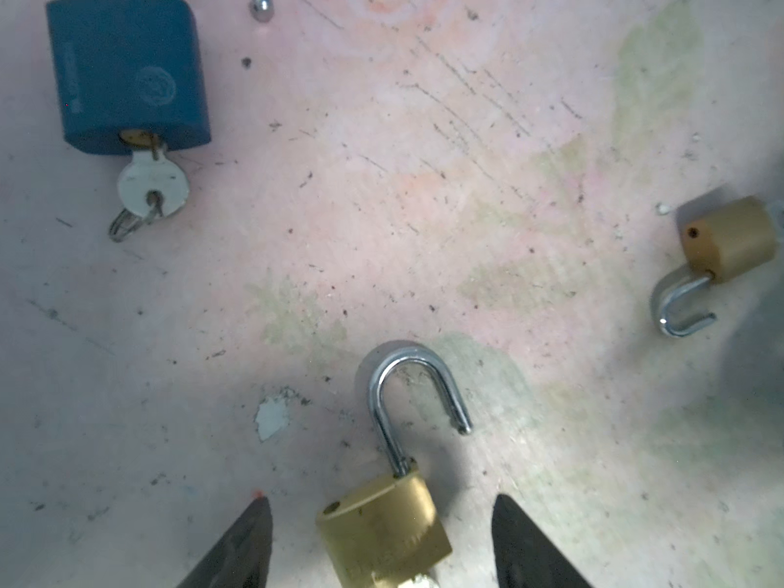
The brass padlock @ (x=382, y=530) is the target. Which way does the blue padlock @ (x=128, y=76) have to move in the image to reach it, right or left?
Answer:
Right.
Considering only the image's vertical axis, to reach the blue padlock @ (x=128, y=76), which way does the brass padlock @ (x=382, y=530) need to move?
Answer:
Up.
